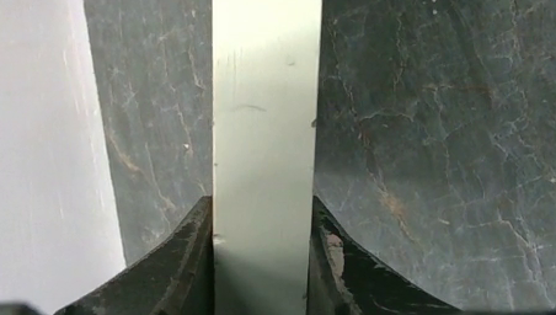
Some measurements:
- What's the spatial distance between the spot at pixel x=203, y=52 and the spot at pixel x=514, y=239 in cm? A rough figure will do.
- 29 cm
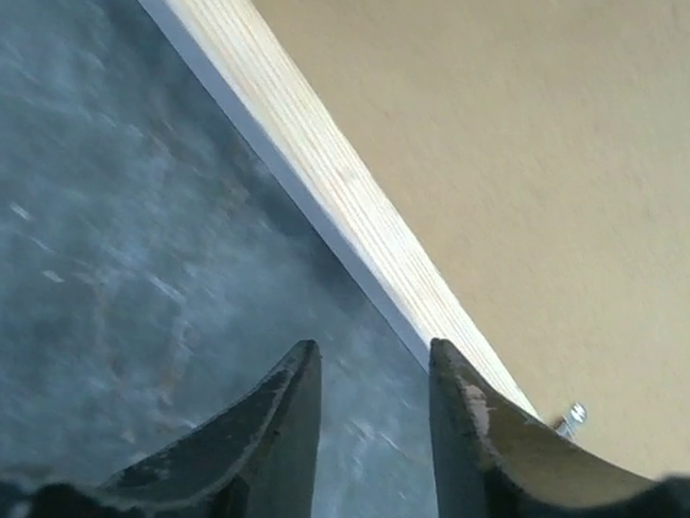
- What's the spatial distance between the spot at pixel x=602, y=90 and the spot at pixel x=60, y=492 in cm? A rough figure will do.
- 19 cm
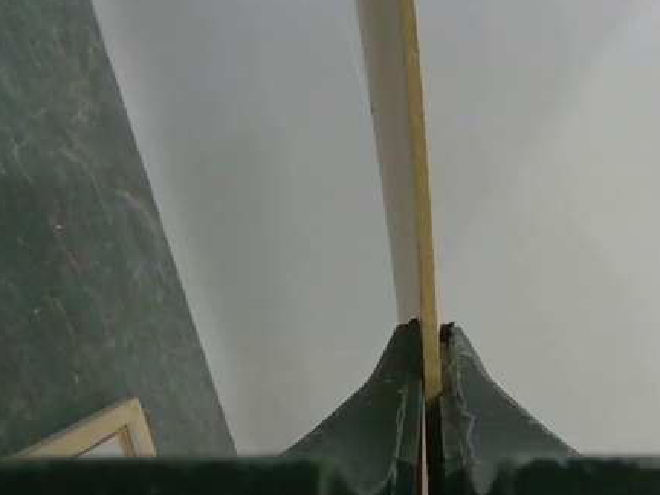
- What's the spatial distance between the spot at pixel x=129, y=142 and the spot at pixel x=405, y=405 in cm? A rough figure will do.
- 65 cm
